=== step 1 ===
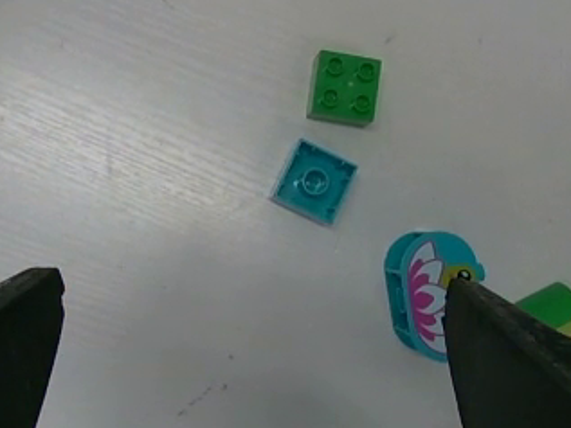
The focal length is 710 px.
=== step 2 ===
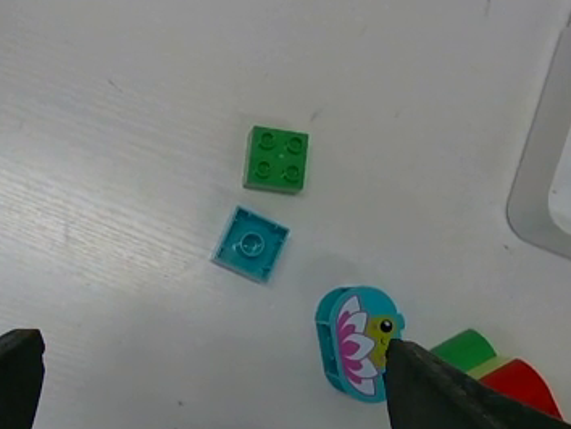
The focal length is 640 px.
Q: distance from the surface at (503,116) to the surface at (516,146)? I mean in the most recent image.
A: 0.019 m
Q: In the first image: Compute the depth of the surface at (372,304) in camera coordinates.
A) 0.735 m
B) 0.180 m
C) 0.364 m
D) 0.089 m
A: C) 0.364 m
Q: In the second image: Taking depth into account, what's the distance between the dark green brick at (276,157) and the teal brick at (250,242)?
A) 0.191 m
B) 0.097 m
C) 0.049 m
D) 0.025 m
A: C) 0.049 m
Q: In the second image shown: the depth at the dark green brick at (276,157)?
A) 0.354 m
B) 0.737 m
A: A) 0.354 m
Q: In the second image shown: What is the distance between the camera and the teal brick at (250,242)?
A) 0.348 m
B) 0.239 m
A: A) 0.348 m
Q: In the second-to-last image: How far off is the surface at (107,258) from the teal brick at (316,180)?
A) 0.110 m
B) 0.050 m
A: A) 0.110 m
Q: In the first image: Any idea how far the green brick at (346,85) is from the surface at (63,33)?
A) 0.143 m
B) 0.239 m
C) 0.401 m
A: A) 0.143 m
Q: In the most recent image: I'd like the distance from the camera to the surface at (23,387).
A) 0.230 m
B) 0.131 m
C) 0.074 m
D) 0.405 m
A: B) 0.131 m
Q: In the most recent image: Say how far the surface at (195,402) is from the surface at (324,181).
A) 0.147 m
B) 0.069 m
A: A) 0.147 m
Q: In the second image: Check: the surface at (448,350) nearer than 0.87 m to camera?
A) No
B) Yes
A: B) Yes
